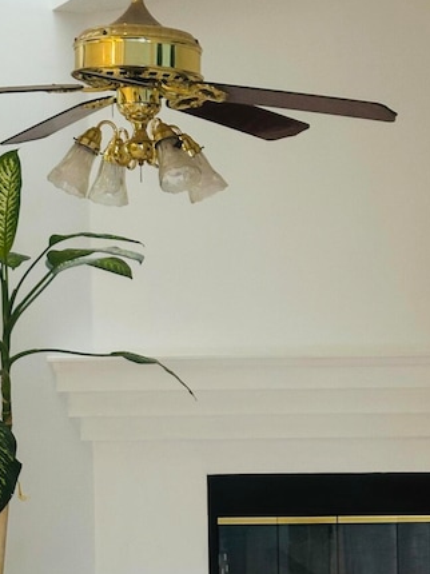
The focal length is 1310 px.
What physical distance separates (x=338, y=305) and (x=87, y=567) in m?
1.29

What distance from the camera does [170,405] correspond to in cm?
457

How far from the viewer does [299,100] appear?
2.24 metres

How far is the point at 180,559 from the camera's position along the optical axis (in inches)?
182

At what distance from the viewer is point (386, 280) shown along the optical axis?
460cm

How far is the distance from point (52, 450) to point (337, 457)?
3.26ft

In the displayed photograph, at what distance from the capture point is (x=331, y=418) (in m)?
4.53

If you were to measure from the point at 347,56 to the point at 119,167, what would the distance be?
2523mm

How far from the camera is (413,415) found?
4.51 meters

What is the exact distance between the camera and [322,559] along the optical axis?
4637 mm

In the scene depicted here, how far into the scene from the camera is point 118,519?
4664mm

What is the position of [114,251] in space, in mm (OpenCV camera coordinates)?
(-302, -106, 3983)

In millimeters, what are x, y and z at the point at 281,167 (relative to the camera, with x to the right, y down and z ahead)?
(235, -423, 4675)

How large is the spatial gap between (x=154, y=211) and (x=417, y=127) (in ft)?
3.20

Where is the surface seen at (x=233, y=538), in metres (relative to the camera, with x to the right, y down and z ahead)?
(0.06, 0.90, 4.65)

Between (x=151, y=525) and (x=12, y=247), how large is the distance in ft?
3.58

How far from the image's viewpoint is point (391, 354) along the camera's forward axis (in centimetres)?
439

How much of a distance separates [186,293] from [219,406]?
1.42ft
